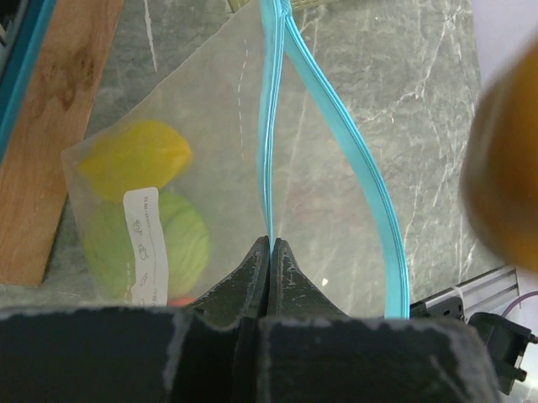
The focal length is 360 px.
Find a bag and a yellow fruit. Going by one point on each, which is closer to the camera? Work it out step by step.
Bag: pixel (232, 163), depth: about 40.3 cm
Yellow fruit: pixel (135, 159), depth: about 34.5 cm
Comparison: 34.5 < 40.3
Closer to the camera: yellow fruit
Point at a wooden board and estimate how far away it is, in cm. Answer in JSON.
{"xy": [22, 217], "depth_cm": 29.2}
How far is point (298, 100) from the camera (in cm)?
45.5
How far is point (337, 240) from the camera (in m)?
0.475
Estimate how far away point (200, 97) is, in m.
0.388
